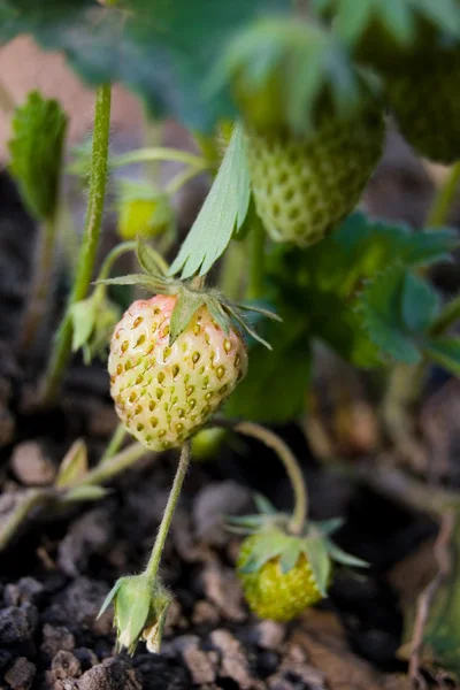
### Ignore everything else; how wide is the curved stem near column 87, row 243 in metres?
0.003 m

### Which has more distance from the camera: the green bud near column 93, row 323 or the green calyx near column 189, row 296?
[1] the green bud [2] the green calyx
1

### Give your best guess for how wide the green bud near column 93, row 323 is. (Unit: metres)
0.009 m

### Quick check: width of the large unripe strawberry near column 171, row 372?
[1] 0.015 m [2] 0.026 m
2

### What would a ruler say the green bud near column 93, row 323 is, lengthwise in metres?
0.016 m

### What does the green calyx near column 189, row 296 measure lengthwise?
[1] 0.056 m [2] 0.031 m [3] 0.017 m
2

